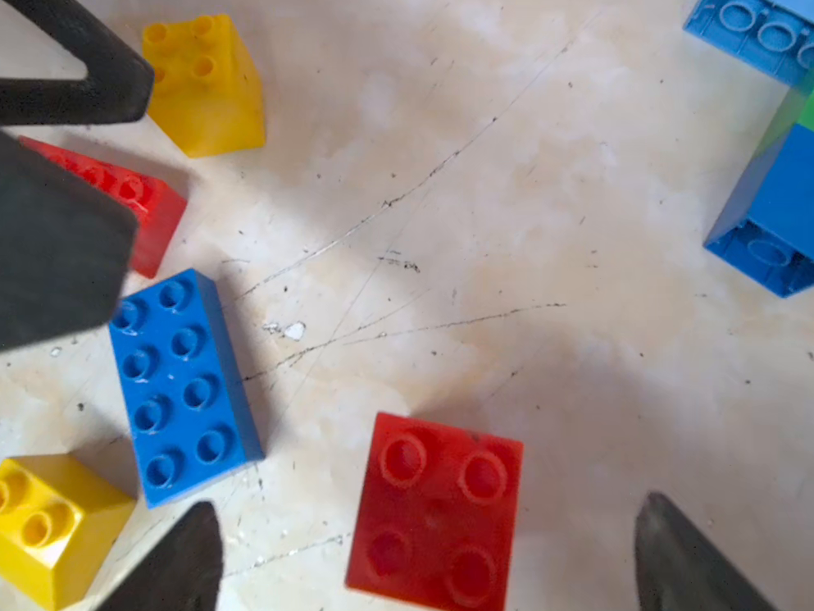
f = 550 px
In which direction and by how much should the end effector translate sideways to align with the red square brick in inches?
0.1in to the right

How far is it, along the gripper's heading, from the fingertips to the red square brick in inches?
0.4in

